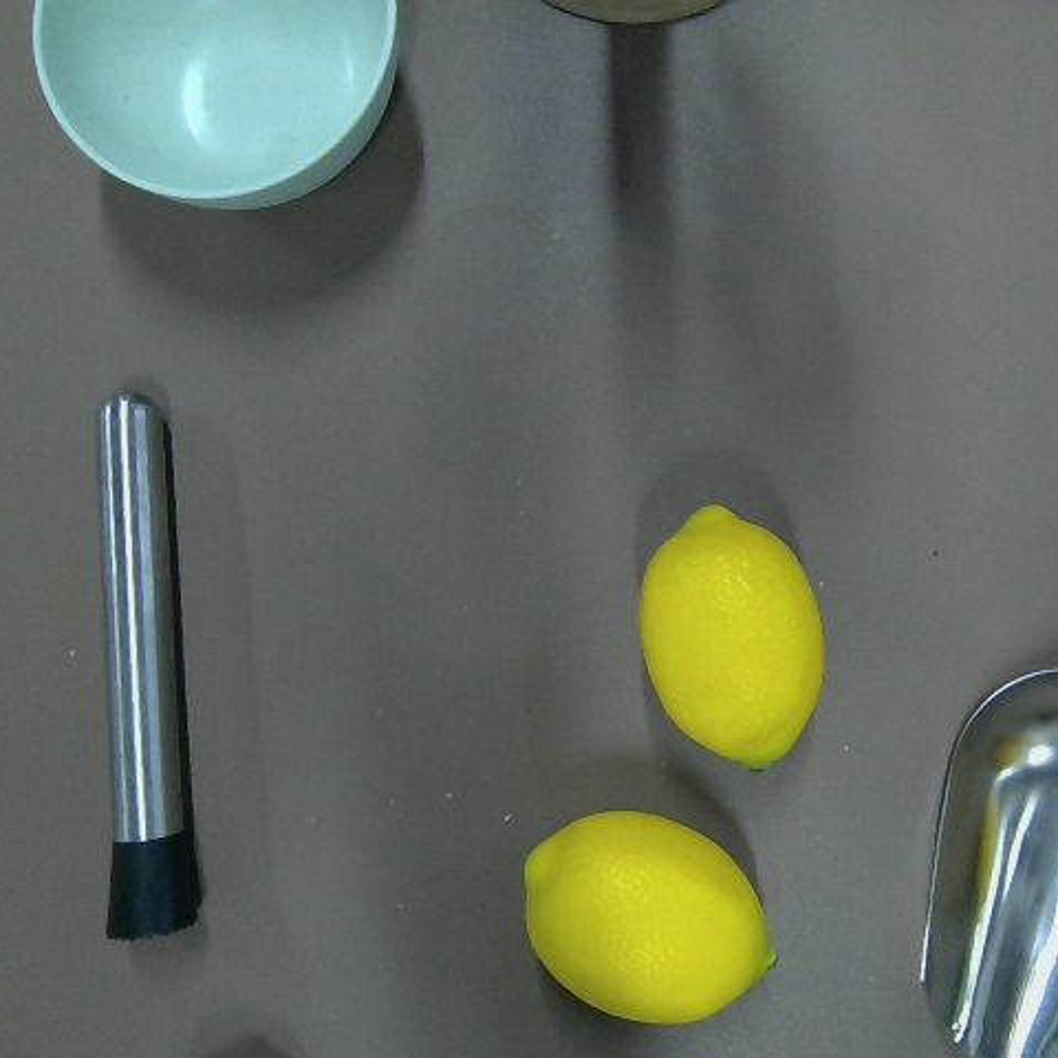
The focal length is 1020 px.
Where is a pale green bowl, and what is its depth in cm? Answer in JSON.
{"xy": [228, 104], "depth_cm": 41.7}
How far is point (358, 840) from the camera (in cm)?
39.9
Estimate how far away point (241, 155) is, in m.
0.415
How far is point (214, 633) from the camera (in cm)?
40.8
